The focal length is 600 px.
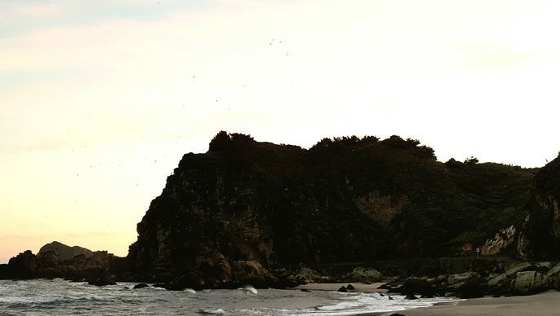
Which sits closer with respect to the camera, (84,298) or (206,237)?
(84,298)

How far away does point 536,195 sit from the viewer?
148ft

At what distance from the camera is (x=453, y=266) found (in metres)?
51.2

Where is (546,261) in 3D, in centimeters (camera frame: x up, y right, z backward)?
(-640, 1645, -3799)

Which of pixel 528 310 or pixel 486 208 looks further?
pixel 486 208

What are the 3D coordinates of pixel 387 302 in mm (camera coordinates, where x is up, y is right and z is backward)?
(-6889, 5075, -28723)

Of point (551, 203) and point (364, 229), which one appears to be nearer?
point (551, 203)

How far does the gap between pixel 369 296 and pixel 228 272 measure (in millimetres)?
19881

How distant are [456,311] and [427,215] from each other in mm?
58818

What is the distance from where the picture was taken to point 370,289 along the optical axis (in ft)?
143

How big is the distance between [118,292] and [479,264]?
28724 mm

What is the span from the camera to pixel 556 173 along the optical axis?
42.4 m

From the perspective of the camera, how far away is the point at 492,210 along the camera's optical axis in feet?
252

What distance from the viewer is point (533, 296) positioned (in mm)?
25556

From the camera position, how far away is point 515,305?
20.8m

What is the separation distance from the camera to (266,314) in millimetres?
22489

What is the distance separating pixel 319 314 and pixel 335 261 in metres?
56.4

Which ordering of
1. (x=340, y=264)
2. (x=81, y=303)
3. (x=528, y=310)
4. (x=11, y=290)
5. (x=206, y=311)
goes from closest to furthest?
(x=528, y=310)
(x=206, y=311)
(x=81, y=303)
(x=11, y=290)
(x=340, y=264)

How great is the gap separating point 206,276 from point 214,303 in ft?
65.8

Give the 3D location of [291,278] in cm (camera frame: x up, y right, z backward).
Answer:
(-1080, 97, -5380)

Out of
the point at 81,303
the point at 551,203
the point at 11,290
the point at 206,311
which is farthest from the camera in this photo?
the point at 11,290

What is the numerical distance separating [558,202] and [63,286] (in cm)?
4995

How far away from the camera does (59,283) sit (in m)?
77.0
